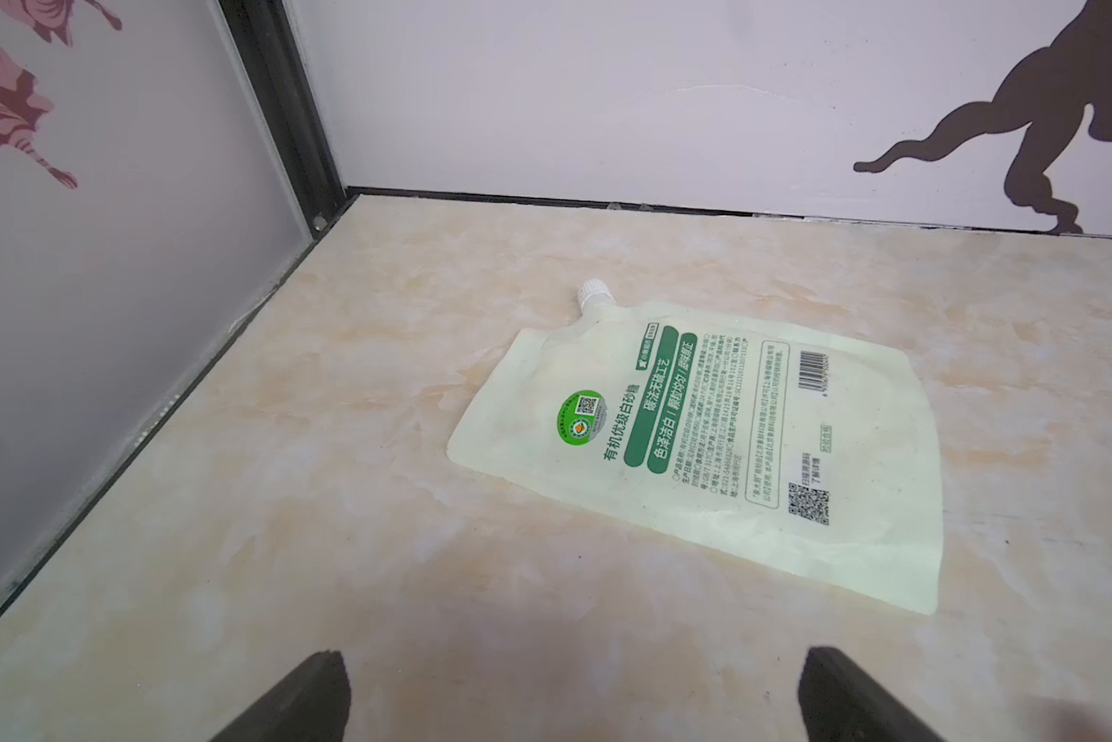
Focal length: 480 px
- What's the physical length of the white pouch? Roughly is fine.
- 20 cm.
- Checking: how far is the white pouch from my camera right now? Roughly is fine.
- 22 cm.
